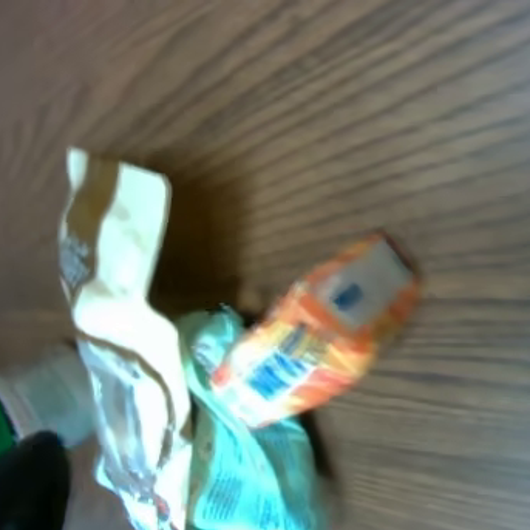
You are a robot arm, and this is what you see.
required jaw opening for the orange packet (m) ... 0.035
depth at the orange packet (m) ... 0.155
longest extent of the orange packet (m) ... 0.083
